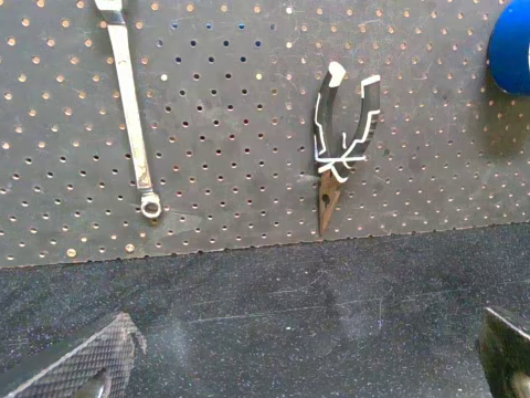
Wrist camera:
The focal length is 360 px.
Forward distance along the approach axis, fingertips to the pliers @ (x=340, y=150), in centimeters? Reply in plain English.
The axial distance from the jaws to the pliers @ (x=340, y=150) is 26.0 centimeters.

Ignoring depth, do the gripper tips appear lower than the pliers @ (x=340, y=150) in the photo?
Yes.

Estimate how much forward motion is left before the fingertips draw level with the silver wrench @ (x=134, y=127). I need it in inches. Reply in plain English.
The approach-axis offset between the TCP and the silver wrench @ (x=134, y=127) is 8.4 inches.

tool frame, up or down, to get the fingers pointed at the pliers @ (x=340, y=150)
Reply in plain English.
In the tool frame, the vertical direction toward the pliers @ (x=340, y=150) is down.

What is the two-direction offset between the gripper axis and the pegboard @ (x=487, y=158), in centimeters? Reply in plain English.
To center the pegboard @ (x=487, y=158) on the tool axis, the gripper moves 18.3 centimeters to the right and 5.6 centimeters down.

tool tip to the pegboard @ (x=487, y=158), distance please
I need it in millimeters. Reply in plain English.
The Euclidean distance from the gripper fingertips to the pegboard @ (x=487, y=158) is 357 millimeters.

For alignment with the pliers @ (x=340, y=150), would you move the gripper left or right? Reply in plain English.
With respect to the fingers, the pliers @ (x=340, y=150) is located on the right.

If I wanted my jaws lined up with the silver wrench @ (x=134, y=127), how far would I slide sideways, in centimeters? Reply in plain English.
For the fingers to line up with the silver wrench @ (x=134, y=127), the hand should shift 15.0 centimeters to the left.

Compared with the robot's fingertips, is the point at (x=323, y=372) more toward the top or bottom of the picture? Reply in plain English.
The point at (x=323, y=372) is closer to the bottom edge than the robot's fingertips.

